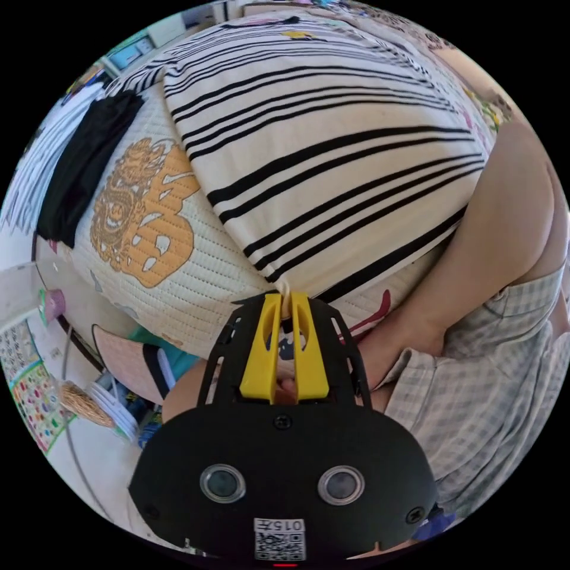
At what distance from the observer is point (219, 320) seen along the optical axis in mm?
159

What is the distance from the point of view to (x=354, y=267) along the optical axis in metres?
0.157

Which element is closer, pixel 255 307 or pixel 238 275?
pixel 255 307

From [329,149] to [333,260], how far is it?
10.9 cm

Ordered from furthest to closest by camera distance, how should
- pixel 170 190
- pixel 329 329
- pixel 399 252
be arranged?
pixel 399 252, pixel 170 190, pixel 329 329

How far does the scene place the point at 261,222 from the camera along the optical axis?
13.9 centimetres

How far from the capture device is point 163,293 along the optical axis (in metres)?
0.146

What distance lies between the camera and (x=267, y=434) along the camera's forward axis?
0.041 meters

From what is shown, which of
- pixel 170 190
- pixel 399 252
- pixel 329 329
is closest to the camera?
pixel 329 329

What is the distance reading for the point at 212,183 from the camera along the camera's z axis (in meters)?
0.121

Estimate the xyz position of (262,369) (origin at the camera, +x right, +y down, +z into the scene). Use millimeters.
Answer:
(-11, 35, 70)

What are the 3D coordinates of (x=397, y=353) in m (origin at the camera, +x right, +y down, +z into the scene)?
(0.130, 0.074, 0.163)

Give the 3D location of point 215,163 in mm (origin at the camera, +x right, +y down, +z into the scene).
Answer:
(-65, -114, 115)

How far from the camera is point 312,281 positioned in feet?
0.513

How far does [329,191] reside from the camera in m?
0.137

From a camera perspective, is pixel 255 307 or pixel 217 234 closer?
pixel 255 307

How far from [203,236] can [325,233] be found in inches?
4.49

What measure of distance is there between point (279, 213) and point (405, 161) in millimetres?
170

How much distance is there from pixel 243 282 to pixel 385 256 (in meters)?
0.148

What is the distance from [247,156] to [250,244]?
8.1 cm

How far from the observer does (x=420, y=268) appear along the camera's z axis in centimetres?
16.8

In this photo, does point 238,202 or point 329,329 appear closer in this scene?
point 329,329

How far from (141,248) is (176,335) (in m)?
0.105
